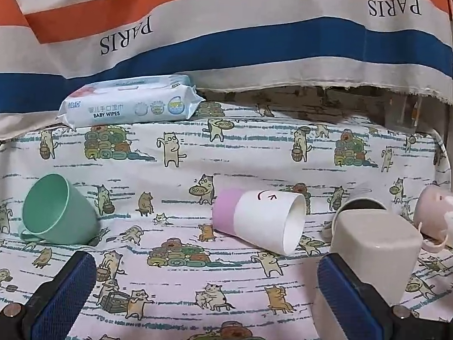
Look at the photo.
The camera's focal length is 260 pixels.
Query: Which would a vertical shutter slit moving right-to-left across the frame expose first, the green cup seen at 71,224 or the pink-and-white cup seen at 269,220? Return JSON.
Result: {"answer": "the pink-and-white cup"}
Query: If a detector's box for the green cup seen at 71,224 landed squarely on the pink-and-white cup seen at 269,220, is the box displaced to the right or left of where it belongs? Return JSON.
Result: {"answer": "right"}
